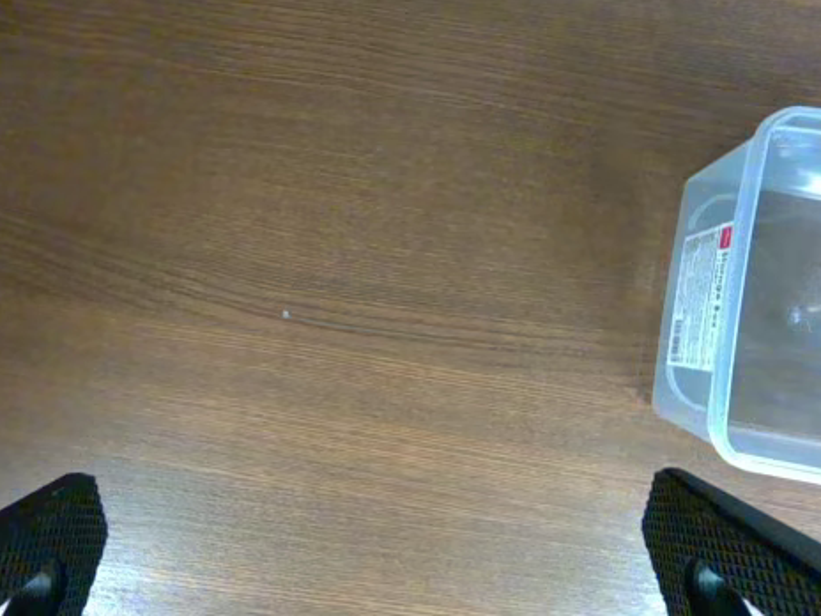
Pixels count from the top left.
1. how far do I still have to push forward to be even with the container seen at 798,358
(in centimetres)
25.2
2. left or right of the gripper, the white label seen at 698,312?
right
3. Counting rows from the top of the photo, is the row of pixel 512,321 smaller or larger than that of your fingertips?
smaller
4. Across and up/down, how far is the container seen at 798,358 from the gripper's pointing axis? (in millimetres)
right 279, down 129
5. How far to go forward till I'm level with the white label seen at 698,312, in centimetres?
21.5
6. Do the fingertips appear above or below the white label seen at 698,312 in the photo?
below
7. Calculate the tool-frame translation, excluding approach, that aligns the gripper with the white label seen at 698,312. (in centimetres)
right 17.9, down 7.6
